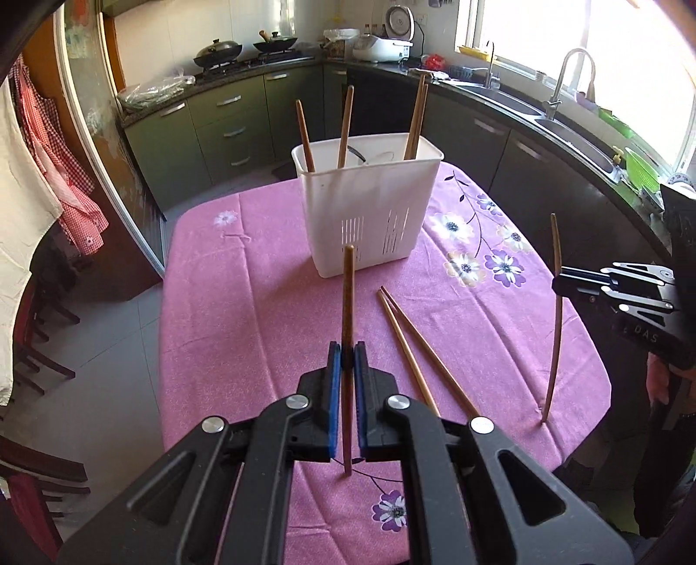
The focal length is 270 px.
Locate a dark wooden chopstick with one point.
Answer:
(346,304)

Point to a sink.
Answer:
(578, 139)

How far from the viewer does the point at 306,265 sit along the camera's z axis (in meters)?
0.357

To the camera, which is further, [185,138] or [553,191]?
[185,138]

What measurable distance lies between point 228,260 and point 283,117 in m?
1.553

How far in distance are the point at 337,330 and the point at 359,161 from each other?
0.191 meters

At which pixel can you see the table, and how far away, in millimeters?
[226,278], 345 millimeters

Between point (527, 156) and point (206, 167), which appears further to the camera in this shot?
point (206, 167)

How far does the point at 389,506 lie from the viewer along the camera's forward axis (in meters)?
0.190

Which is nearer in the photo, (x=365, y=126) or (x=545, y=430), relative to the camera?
(x=545, y=430)

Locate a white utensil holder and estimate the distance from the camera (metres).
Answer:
(370, 204), 0.257 metres

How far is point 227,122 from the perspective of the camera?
129.0 centimetres

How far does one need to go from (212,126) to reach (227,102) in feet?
0.565

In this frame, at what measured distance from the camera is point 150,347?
39.79 inches

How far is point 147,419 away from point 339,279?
1.136 metres

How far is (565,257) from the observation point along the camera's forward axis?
0.702m

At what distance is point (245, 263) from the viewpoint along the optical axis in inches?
14.17

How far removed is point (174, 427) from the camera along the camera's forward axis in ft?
0.739

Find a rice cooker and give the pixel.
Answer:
[383,45]

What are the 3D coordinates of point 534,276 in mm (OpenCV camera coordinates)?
(298, -13, 347)

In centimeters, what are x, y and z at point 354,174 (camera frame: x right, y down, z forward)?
(0.8, -9.7, 22.0)

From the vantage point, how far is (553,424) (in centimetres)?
21.9
